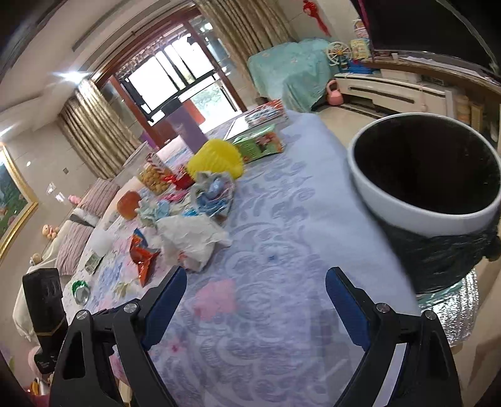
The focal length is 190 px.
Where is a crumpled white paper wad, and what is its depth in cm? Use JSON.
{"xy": [191, 238], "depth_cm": 18.4}
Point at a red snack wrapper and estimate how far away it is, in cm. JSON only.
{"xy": [142, 254], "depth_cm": 26.2}
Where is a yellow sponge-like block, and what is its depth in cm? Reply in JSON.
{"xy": [216, 160], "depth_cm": 26.9}
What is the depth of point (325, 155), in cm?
23.0
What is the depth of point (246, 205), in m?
0.24
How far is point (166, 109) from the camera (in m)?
0.40
